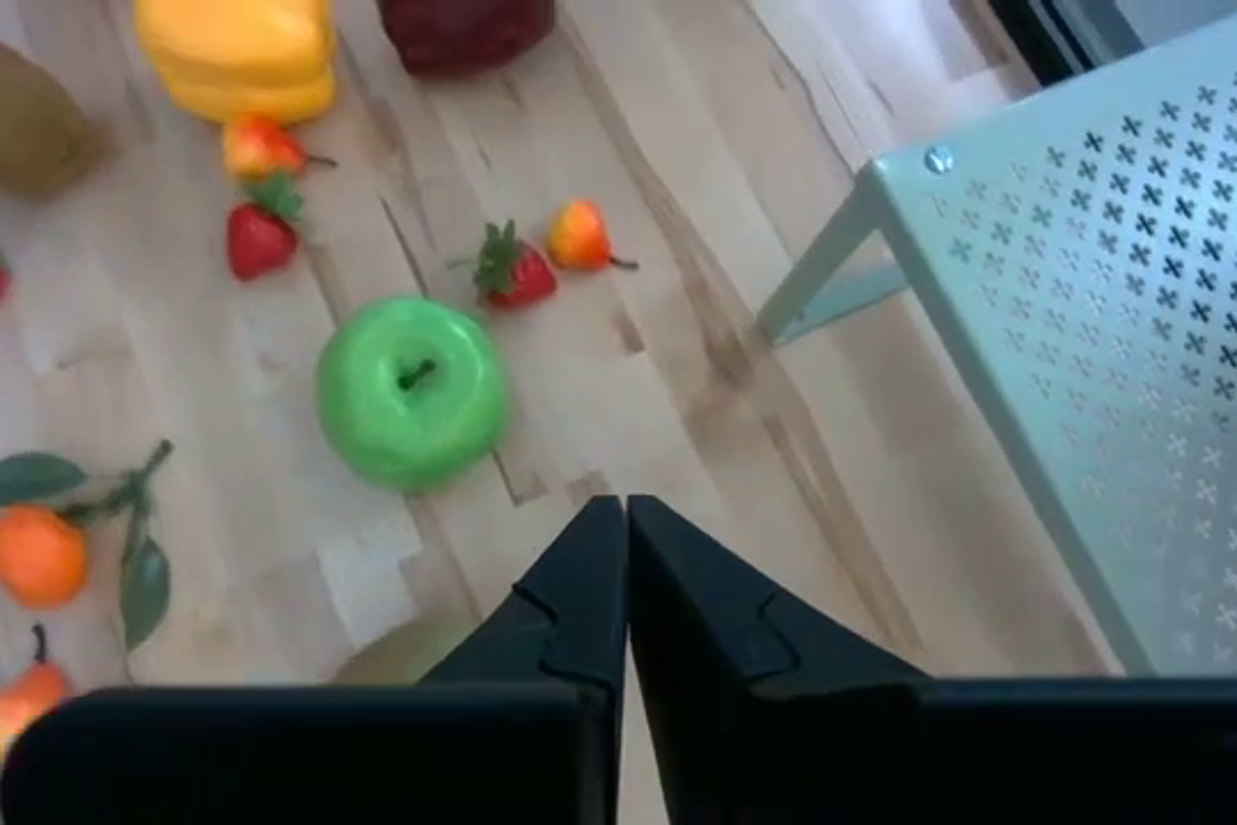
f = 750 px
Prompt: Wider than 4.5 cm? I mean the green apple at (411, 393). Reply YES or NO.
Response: YES.

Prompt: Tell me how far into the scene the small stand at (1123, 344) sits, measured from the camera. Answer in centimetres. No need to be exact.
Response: Around 23 cm.

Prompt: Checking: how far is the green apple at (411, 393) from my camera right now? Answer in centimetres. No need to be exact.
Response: Around 28 cm.

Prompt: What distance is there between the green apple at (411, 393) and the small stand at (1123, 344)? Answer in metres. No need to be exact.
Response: Around 0.24 m.

